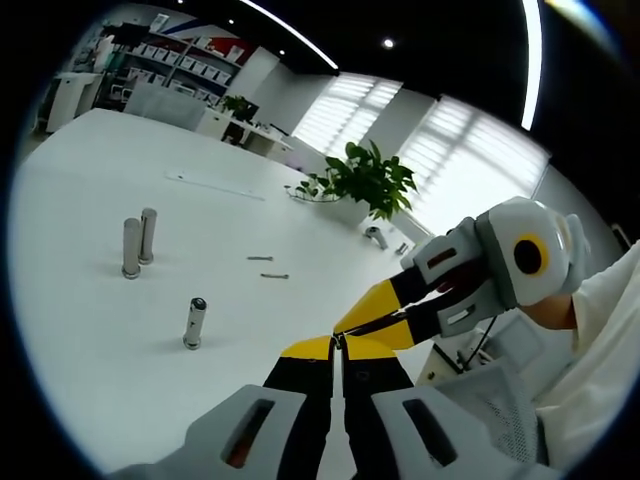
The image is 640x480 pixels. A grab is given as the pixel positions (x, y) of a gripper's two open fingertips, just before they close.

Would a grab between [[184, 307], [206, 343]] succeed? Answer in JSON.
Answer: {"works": true}

